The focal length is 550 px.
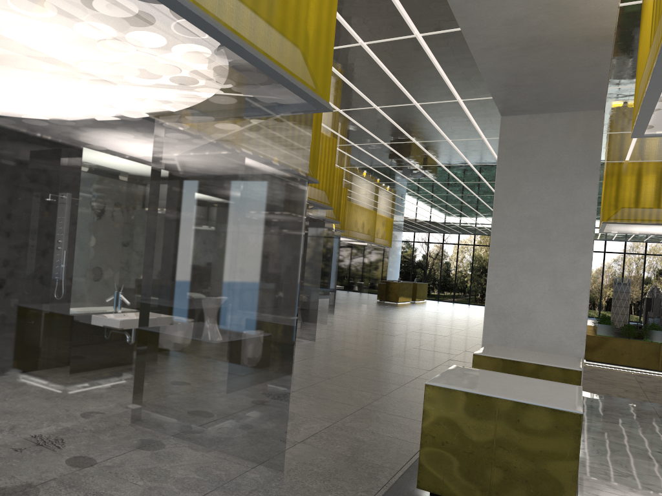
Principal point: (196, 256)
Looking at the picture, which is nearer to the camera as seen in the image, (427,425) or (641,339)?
(427,425)

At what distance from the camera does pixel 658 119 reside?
610 centimetres

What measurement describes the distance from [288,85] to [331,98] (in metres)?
7.56

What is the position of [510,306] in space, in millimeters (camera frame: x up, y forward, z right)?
(-939, 10342, 5872)

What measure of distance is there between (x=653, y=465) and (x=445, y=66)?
675 cm

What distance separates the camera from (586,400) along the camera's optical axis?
1095 cm

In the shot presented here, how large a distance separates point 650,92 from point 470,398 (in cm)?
338

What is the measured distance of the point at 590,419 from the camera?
936 centimetres

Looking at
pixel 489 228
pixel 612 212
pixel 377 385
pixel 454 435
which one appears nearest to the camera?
pixel 454 435

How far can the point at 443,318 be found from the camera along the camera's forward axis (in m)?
28.6

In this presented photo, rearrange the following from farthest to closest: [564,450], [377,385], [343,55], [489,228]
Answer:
[489,228] > [377,385] > [343,55] > [564,450]

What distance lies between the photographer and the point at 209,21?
12.8ft

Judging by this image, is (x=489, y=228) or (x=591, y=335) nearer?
(x=591, y=335)

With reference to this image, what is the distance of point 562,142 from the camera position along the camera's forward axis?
9.99 meters

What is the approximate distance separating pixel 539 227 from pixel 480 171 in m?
9.71

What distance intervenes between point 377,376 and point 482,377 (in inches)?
224

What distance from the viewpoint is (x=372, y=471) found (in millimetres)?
6089

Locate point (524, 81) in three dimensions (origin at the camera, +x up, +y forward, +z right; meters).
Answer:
(2.74, 8.61, 5.13)

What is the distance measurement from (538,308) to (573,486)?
6226 millimetres

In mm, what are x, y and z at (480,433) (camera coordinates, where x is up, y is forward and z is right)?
(-1653, 5157, 2646)

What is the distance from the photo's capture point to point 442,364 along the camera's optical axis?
13815 millimetres

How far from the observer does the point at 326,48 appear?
569 centimetres
